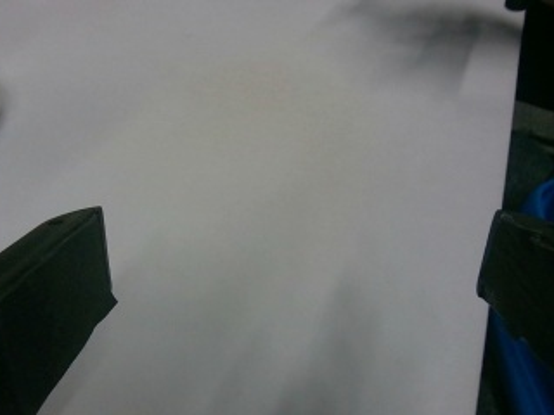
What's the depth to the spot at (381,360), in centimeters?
Around 15.5 centimeters

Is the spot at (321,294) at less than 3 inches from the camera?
No

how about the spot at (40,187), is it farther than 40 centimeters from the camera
No

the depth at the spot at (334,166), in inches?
Around 8.9 inches

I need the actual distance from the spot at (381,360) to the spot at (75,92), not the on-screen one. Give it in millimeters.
Around 243 millimeters

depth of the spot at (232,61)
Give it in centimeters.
Around 29.0 centimeters

